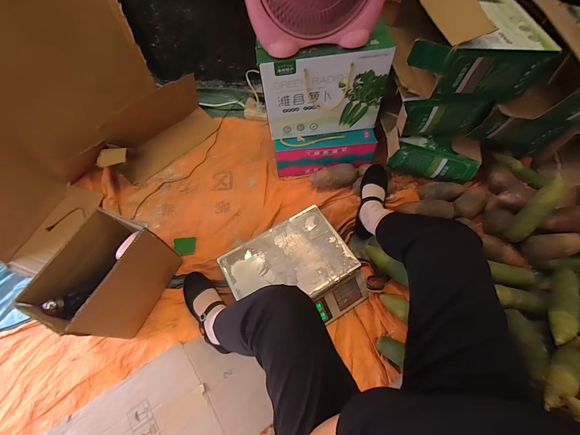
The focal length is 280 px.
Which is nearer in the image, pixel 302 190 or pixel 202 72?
pixel 302 190

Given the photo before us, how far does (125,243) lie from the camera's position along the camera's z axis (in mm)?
681

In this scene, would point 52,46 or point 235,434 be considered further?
point 52,46

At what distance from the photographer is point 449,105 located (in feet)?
2.585

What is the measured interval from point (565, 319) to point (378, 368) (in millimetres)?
474

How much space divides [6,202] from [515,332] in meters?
1.497

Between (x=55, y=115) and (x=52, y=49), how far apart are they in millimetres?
195

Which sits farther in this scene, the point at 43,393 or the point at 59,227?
the point at 59,227

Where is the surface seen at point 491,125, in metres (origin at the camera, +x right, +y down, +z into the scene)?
(0.619, -0.281, 0.852)

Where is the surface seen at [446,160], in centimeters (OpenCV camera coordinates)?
(50.3, -18.5, 89.5)

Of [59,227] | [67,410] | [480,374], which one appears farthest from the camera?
[59,227]

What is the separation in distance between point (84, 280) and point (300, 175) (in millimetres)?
720

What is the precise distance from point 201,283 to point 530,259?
0.958 metres

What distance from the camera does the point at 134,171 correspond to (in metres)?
1.081

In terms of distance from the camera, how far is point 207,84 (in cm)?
119.9

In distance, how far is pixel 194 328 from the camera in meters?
0.792

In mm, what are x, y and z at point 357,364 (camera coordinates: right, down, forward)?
(180, 392, 740)

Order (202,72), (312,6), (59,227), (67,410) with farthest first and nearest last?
(202,72)
(59,227)
(67,410)
(312,6)

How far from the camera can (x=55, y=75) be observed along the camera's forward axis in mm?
875

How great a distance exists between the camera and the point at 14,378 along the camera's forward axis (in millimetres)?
780

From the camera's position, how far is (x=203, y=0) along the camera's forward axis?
3.097 feet

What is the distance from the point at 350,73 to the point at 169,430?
103.0cm

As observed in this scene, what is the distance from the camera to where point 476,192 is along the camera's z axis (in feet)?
2.908
